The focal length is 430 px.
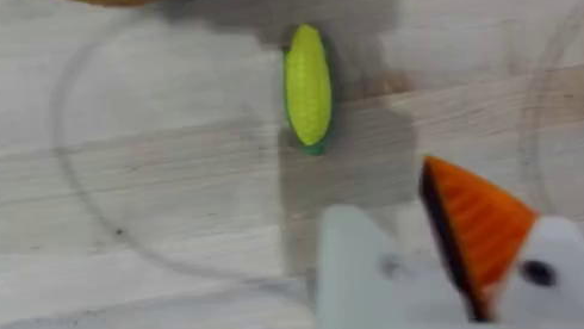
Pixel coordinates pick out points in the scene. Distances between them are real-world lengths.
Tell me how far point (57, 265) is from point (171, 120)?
148mm

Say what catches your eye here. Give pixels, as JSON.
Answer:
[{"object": "white plastic holder", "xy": [376, 284]}]

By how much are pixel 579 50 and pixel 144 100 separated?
35.5cm

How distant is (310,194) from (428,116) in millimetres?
116

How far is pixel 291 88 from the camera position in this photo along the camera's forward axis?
32.4 cm

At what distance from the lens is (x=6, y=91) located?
1.115 ft

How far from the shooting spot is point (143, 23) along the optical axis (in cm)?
33.8

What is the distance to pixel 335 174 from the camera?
1.165 ft

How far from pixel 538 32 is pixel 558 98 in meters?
0.057

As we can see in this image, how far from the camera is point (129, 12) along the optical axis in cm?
33.6

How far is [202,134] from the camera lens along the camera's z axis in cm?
34.8

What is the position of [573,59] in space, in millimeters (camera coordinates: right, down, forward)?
(233, -87, 350)

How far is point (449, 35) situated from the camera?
0.345 m

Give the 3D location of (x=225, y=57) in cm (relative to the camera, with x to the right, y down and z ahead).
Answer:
(-5.1, -8.3, 34.2)

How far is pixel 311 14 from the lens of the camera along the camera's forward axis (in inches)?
13.41
